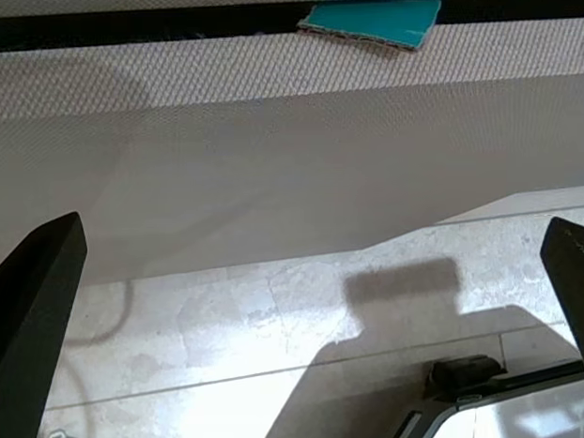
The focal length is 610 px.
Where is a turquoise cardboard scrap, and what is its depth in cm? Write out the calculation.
Position in the image: (391, 22)
Endpoints: (301, 28), (433, 23)
Apparent size = √((433 - 301)² + (28 - 23)²) = 132 px
True size ≈ 3.2 cm
Depth = focal length · true size / apparent size = 610 · 3.2 / 132 = 14.8 cm
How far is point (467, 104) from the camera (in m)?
0.18
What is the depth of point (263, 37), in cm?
14.6
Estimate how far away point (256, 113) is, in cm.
15.7
